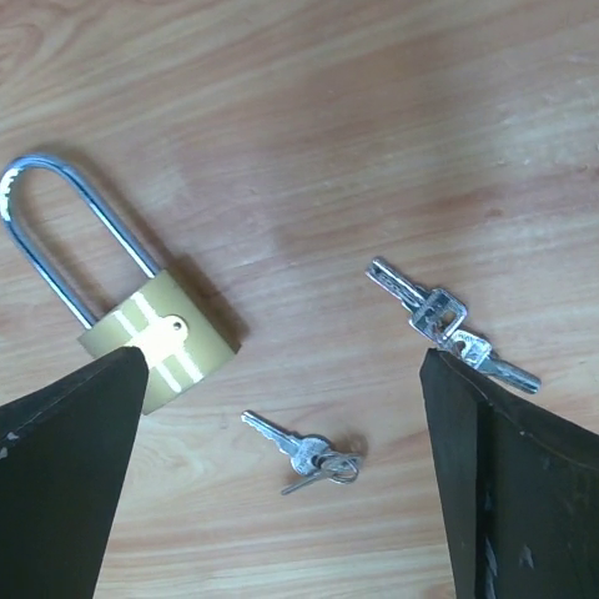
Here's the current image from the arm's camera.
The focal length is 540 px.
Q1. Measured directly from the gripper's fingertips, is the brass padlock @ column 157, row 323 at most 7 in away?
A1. yes

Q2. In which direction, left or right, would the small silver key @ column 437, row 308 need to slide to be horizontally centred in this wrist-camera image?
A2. left

